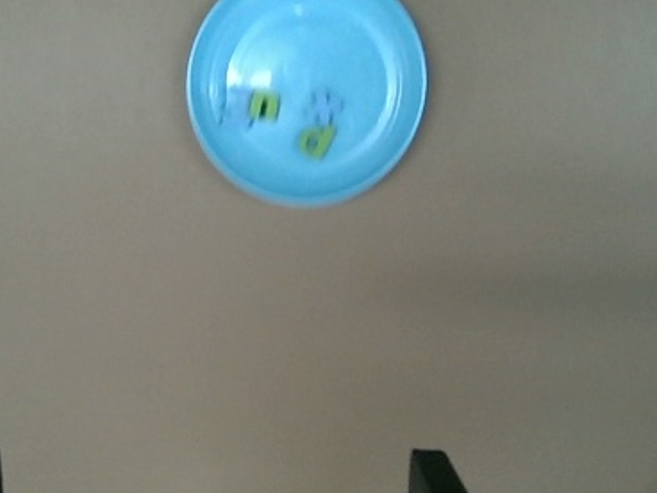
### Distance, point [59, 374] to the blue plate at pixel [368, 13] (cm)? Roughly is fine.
44 cm

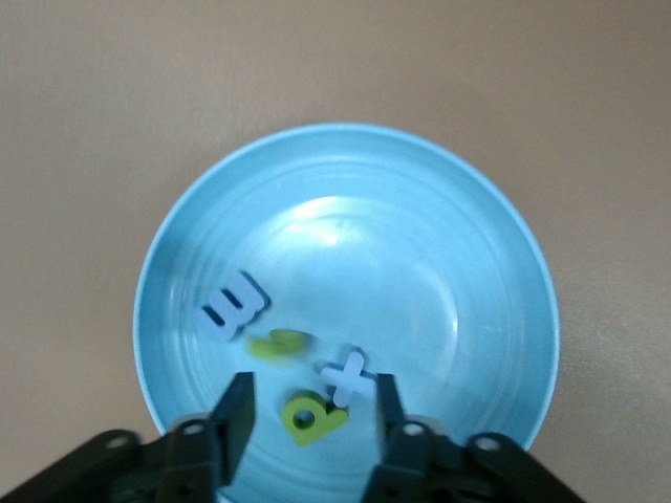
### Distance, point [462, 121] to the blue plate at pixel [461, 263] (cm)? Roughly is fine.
7 cm

